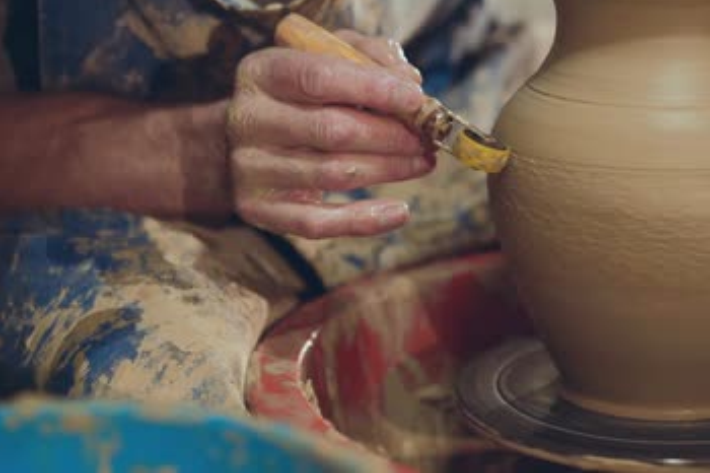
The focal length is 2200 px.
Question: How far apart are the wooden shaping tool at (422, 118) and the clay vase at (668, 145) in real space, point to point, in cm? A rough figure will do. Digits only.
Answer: 14

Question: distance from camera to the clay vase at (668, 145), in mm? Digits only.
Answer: 1195

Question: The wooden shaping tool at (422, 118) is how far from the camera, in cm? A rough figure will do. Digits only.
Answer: 124

